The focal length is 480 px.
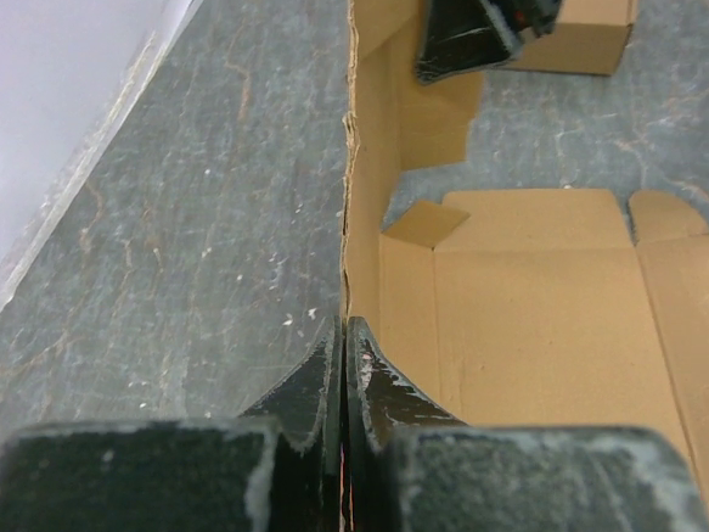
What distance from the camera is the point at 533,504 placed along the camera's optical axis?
30 mm

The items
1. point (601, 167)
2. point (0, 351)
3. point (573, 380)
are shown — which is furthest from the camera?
point (0, 351)

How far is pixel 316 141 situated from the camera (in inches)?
21.47

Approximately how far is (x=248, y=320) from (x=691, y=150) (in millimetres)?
461

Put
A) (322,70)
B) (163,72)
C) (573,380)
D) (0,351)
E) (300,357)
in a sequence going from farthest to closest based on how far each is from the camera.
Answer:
(163,72)
(322,70)
(0,351)
(300,357)
(573,380)

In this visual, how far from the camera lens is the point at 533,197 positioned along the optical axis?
46.6 centimetres

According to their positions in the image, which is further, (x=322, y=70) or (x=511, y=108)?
(x=322, y=70)

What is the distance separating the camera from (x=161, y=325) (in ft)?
1.57

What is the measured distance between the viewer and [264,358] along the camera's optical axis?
44.5 centimetres

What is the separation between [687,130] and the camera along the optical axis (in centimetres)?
46.9

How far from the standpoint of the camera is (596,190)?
457mm

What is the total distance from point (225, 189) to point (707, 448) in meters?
0.50

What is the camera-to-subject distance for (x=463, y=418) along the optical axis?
0.39 metres

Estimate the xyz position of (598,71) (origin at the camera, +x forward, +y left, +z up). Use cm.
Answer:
(50.8, -26.2, 20.9)

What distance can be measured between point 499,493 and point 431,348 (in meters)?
0.40

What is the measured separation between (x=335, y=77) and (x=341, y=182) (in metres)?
0.16

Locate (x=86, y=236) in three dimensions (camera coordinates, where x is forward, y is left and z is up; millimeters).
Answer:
(546, 313, 34)

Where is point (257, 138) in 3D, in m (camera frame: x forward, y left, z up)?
(0.565, 0.116, 0.152)

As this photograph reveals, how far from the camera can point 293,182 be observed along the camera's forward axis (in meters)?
0.53

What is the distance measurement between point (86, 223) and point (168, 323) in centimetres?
18.5

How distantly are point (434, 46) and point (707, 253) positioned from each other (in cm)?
31.0

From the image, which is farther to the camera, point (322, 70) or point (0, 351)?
point (322, 70)

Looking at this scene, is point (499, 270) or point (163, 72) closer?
point (499, 270)
